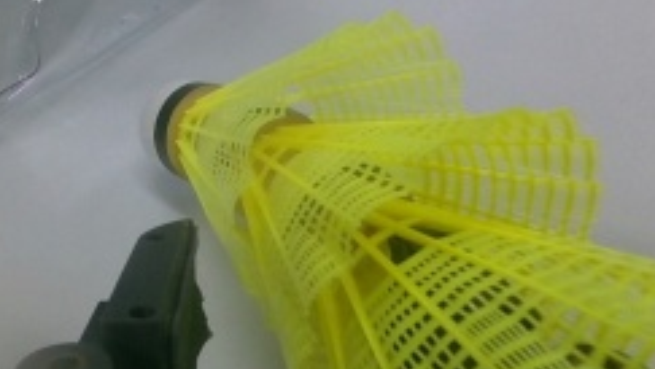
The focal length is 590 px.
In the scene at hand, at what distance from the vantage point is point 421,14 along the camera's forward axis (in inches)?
8.52

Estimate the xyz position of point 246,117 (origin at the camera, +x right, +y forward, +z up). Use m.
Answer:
(-0.016, 0.116, 0.013)

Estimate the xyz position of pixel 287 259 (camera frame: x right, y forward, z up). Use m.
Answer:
(-0.006, 0.087, -0.011)

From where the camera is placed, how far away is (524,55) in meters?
0.20

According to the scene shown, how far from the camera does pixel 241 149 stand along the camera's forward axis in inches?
4.28

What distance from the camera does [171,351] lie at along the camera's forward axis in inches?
2.79

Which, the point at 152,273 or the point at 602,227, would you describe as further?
the point at 602,227

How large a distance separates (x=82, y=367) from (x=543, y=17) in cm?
19.2

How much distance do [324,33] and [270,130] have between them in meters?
0.11

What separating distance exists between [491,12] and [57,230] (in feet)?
0.53

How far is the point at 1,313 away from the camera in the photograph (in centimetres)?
13.6

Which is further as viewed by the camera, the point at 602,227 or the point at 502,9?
the point at 502,9

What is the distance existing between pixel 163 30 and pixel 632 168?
6.37 inches

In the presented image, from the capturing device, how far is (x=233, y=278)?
141 millimetres

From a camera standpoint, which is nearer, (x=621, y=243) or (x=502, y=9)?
(x=621, y=243)

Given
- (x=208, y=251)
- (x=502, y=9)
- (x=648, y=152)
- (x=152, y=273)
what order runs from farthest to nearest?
1. (x=502, y=9)
2. (x=648, y=152)
3. (x=208, y=251)
4. (x=152, y=273)

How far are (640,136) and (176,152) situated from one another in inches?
4.80

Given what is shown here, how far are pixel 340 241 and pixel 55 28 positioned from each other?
0.653 ft

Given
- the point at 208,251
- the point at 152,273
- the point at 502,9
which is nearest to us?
the point at 152,273

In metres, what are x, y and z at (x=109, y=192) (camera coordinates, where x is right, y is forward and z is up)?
(-0.064, 0.164, -0.002)

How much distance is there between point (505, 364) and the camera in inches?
2.63

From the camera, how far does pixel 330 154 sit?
0.10m

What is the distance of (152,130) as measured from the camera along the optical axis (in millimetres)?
159
